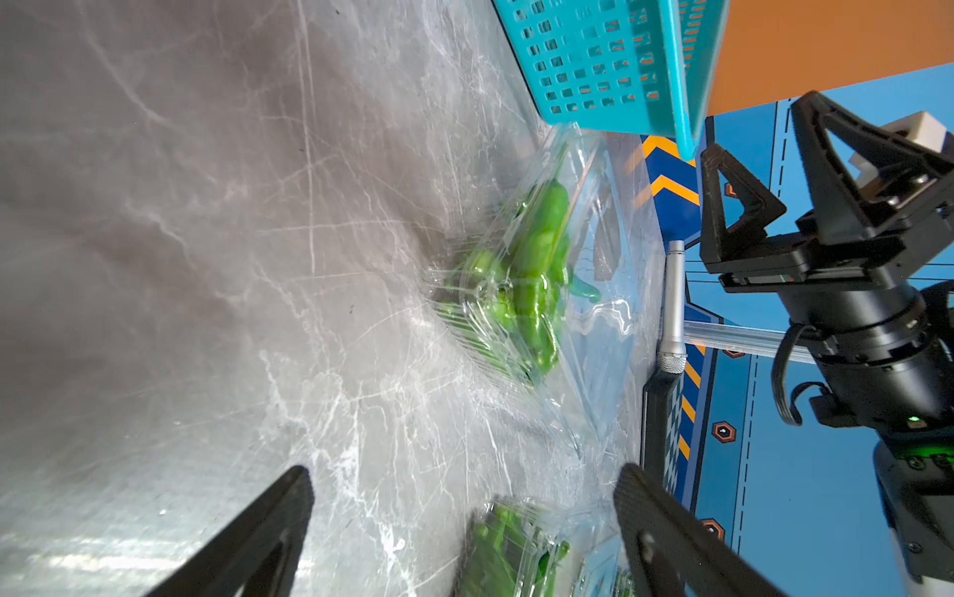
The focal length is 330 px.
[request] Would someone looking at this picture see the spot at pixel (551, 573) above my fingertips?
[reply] No
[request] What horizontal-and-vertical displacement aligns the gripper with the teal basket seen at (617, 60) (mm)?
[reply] Right: 91 mm / up: 115 mm
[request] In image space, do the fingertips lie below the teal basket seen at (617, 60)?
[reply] Yes
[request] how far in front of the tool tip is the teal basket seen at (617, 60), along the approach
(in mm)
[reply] 178 mm
